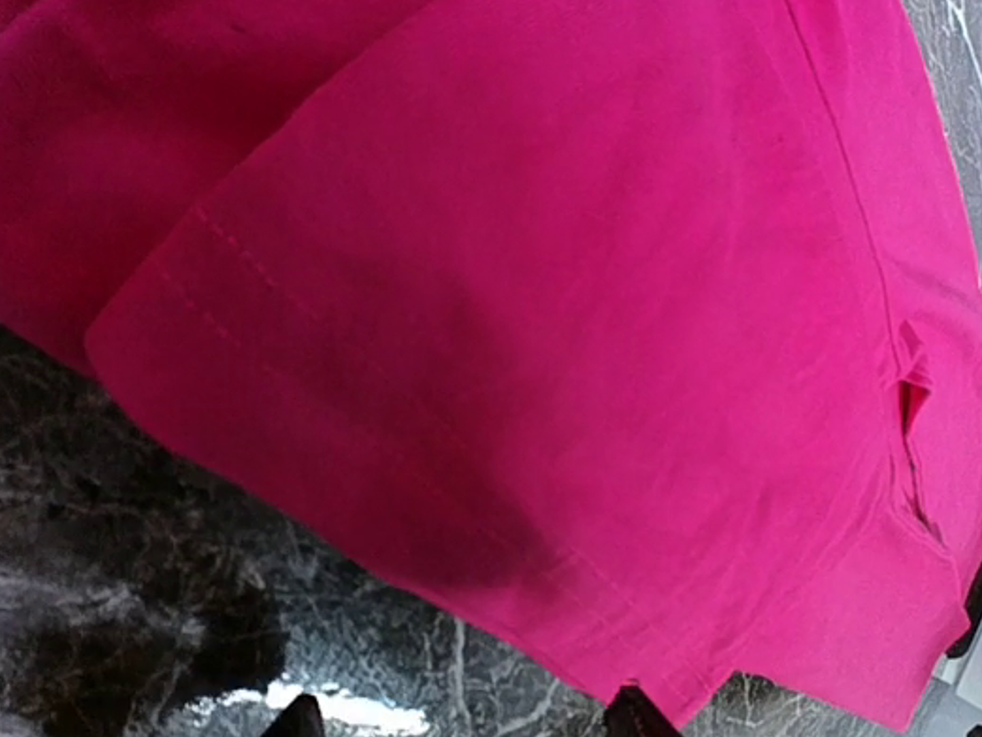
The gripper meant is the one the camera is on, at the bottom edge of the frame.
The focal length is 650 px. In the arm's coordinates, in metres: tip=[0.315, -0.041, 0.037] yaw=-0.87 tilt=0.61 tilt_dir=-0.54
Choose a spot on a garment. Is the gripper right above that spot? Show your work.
Garment: at (538, 253)
Spot straight below the gripper: (397, 650)
Gap right in the image ≈ 0.021 m
Gap up in the image ≈ 0.070 m
Image right, in the arm's axes = (cos(yaw), sin(yaw)) = (cos(-0.87), sin(-0.87)) = (0.645, -0.764)
Image up, in the arm's axes = (-sin(yaw), cos(yaw)) = (0.764, 0.645)
Move = gap right × image right + gap up × image up = 0.021 × (0.645, -0.764) + 0.070 × (0.764, 0.645) = (0.067, 0.029) m
Target = tip + move = (0.315, -0.041) + (0.067, 0.029) = (0.382, -0.012) m
Length of the move = √(0.067² + 0.029²) = 0.073 m
Lined up (within 0.02 m)? 0.073 ≥ 0.02, so no
